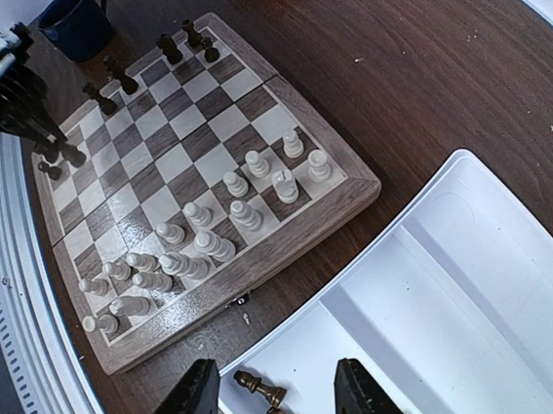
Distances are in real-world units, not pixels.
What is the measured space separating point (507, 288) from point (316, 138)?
0.682ft

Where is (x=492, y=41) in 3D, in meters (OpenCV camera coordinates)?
(0.253, -0.192, 0.296)

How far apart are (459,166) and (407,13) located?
21.8 centimetres

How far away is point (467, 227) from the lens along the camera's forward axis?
24.6 centimetres

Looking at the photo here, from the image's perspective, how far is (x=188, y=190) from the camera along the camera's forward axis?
27.5 centimetres

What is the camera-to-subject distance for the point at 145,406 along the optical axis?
0.251m

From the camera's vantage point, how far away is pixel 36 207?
338mm

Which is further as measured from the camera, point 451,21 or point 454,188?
point 451,21

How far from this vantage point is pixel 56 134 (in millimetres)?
230

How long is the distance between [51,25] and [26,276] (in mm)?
350

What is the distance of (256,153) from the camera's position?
25.9 cm

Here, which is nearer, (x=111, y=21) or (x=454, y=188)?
(x=454, y=188)

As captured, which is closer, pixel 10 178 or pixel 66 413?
pixel 66 413

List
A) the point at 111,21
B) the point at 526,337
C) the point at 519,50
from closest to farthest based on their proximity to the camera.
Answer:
the point at 526,337
the point at 519,50
the point at 111,21

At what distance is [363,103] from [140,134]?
219 mm

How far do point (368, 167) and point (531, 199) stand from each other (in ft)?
0.541

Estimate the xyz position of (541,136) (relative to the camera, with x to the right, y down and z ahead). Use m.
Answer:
(0.271, -0.070, 0.257)

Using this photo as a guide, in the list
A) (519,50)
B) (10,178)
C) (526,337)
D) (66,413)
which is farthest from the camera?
(10,178)

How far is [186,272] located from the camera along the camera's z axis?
22.2cm

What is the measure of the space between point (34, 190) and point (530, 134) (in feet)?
1.883

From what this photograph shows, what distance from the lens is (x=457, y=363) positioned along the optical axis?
0.710ft

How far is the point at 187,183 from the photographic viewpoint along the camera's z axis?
0.277m

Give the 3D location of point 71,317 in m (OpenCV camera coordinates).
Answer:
(-0.214, 0.117, 0.288)
